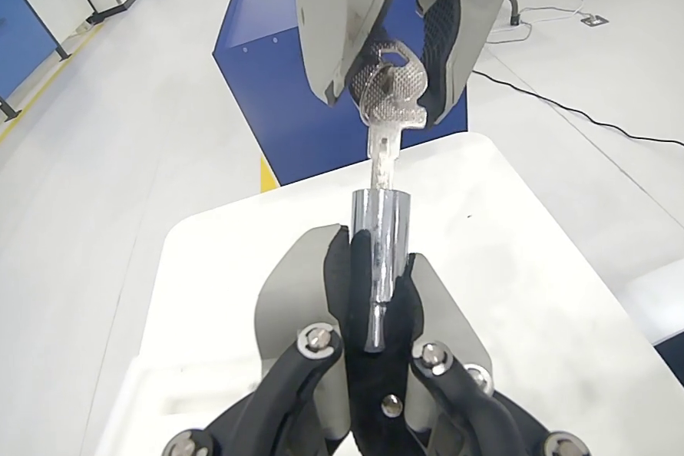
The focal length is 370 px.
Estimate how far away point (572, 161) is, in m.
1.437
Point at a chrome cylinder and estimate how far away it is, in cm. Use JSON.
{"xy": [381, 213], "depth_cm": 11.2}
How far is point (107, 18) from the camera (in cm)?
475.0
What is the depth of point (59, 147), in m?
2.487
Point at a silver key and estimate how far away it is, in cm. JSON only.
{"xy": [388, 88], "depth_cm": 11.4}
